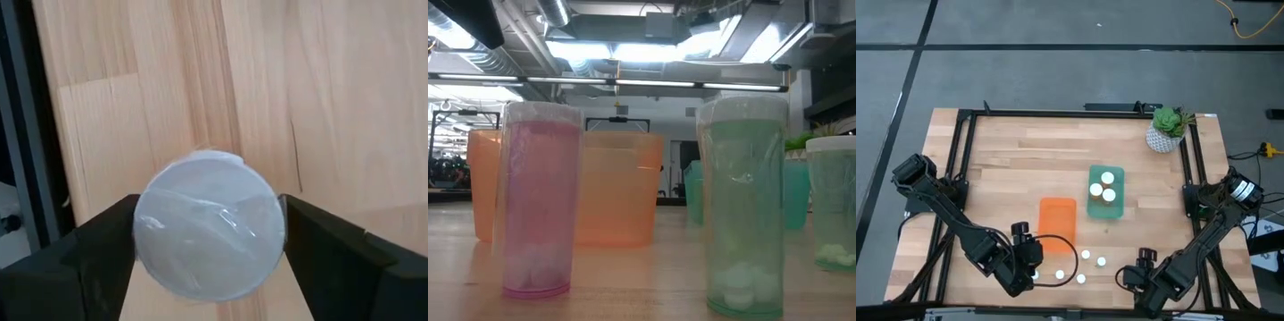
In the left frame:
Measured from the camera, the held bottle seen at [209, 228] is 8.7 centimetres away.
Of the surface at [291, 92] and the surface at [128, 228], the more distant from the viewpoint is the surface at [291, 92].
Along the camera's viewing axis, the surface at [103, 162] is 15.3 centimetres out.
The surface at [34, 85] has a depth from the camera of 14.8 centimetres.
